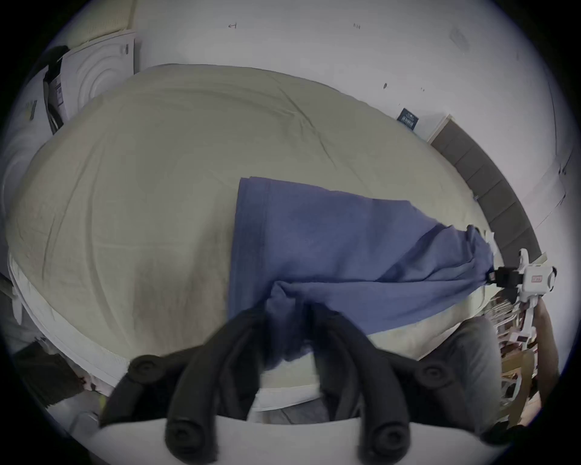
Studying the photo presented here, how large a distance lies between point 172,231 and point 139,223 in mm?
38

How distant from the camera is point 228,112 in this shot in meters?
0.24

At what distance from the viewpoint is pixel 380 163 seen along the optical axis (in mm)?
298

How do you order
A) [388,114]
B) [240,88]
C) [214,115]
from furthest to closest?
[388,114], [240,88], [214,115]

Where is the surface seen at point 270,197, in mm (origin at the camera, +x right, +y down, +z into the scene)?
(-18, -30, 144)

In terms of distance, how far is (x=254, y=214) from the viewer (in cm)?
13.8

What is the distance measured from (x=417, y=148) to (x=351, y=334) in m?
0.83

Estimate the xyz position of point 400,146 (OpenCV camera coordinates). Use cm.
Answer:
(36.2, -28.8, 44.7)

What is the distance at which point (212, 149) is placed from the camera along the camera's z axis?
0.18m

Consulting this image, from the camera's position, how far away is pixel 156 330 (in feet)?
0.28

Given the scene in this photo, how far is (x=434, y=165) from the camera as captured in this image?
54.5cm

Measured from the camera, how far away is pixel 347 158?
259 mm

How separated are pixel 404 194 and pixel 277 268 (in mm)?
281

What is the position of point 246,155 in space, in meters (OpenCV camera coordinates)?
(-0.054, -0.095, 0.192)

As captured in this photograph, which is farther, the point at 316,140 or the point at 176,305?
the point at 316,140

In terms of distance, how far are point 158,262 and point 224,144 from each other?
162 millimetres

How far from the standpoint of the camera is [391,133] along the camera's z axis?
1.631 ft

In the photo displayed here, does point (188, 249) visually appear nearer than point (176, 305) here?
No

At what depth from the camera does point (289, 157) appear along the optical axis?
213 mm

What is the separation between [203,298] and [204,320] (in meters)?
0.02

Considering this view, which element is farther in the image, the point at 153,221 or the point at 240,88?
the point at 240,88

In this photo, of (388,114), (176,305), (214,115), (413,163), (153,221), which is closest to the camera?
(176,305)

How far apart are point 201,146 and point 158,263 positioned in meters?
0.15
